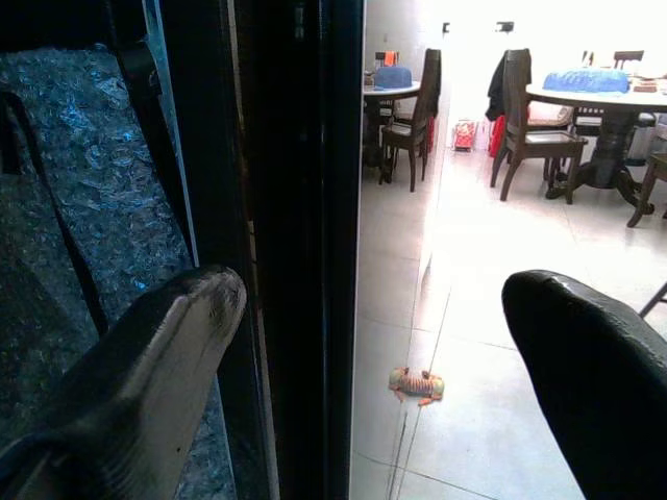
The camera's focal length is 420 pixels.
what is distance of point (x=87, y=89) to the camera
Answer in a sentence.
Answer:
That's 7.4 inches.
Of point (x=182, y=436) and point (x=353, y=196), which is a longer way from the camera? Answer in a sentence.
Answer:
The farther one is point (x=353, y=196).
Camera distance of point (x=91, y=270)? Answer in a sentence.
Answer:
It's 9.0 inches away.
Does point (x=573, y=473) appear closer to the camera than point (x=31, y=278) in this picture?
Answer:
yes
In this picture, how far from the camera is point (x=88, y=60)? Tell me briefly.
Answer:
Around 7.2 inches.
